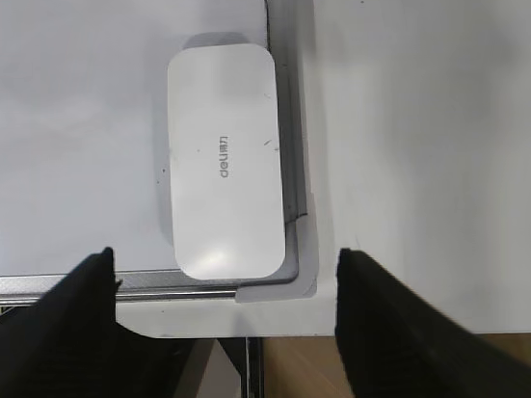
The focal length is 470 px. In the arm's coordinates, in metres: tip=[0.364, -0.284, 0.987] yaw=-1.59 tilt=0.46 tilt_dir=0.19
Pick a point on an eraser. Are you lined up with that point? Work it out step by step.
Eraser: pixel (225, 192)
Going straight down, the gripper lands at: (245, 233)
Offset right in the image ~ -0.010 m
Offset up in the image ~ 0.023 m
Image right, in the arm's axes = (cos(yaw), sin(yaw)) = (cos(-1.59), sin(-1.59)) = (-0.019, -1.000)
Image up, in the arm's axes = (-sin(yaw), cos(yaw)) = (1.000, -0.019)
Move = offset right * image right + offset up * image up = -0.010 * (-0.019, -1.000) + 0.023 * (1.000, -0.019) = (0.023, 0.010) m
Goal = tip + move = (0.364, -0.284) + (0.023, 0.010) = (0.387, -0.274) m
Distance to move = sqrt(0.023**2 + 0.010**2) = 0.025 m
Lined up (within 0.02 m)? 0.025 >= 0.02, so no
